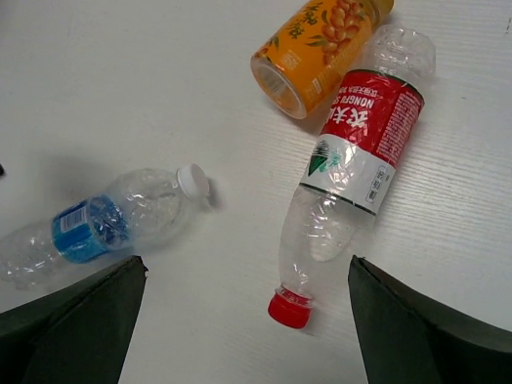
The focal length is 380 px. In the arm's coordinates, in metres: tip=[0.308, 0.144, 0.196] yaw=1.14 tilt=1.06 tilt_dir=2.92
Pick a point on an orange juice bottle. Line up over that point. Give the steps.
Orange juice bottle: pixel (304, 61)
Going straight down, the gripper lands at: (326, 271)
Error right in the image ≈ -0.003 m
Error up in the image ≈ 0.148 m
Image right, in the arm's axes = (cos(yaw), sin(yaw)) = (cos(1.14), sin(1.14)) = (0.418, 0.909)
Image up, in the arm's axes = (-sin(yaw), cos(yaw)) = (-0.909, 0.418)
Move = error right * image right + error up * image up = -0.003 * (0.418, 0.909) + 0.148 * (-0.909, 0.418) = (-0.136, 0.059) m
New position = tip + move = (0.308, 0.144) + (-0.136, 0.059) = (0.172, 0.203) m
Length of the move = sqrt((-0.136)^2 + 0.059^2) = 0.148 m
Lined up to begin with (within 0.02 m)? 0.148 >= 0.02, so no
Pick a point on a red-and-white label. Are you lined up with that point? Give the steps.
Red-and-white label: pixel (375, 106)
Going straight down, the gripper lands at: (326, 271)
Error right in the image ≈ 0.043 m
Error up in the image ≈ 0.110 m
Image right, in the arm's axes = (cos(yaw), sin(yaw)) = (cos(1.14), sin(1.14)) = (0.418, 0.909)
Image up, in the arm's axes = (-sin(yaw), cos(yaw)) = (-0.909, 0.418)
Move = error right * image right + error up * image up = 0.043 * (0.418, 0.909) + 0.110 * (-0.909, 0.418) = (-0.082, 0.085) m
New position = tip + move = (0.308, 0.144) + (-0.082, 0.085) = (0.226, 0.229) m
Length of the move = sqrt((-0.082)^2 + 0.085^2) = 0.118 m
Lined up (within 0.02 m)? 0.118 >= 0.02, so no
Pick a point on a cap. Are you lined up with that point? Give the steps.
Cap: pixel (288, 309)
Going straight down, the gripper lands at: (326, 271)
Error right in the image ≈ -0.026 m
Error up in the image ≈ -0.028 m
Image right, in the arm's axes = (cos(yaw), sin(yaw)) = (cos(1.14), sin(1.14)) = (0.418, 0.909)
Image up, in the arm's axes = (-sin(yaw), cos(yaw)) = (-0.909, 0.418)
Move = error right * image right + error up * image up = -0.026 * (0.418, 0.909) + (-0.028) * (-0.909, 0.418) = (0.015, -0.035) m
New position = tip + move = (0.308, 0.144) + (0.015, -0.035) = (0.323, 0.109) m
Length of the move = sqrt(0.015^2 + (-0.035)^2) = 0.038 m
Lined up (within 0.02 m)? 0.038 >= 0.02, so no
